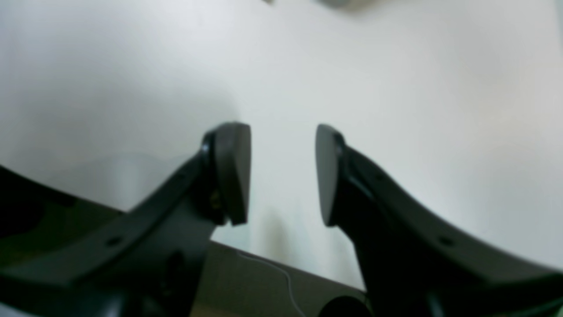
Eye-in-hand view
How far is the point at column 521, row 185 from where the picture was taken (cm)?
Depth: 18.9 centimetres.
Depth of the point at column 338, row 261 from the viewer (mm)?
Roughly 175 millimetres.
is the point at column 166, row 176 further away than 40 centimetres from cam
No.
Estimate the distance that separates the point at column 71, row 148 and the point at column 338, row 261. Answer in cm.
I get 19.7 centimetres.
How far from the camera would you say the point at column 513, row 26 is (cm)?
18.6 centimetres, roughly.
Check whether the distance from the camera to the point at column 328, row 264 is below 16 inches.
Yes.
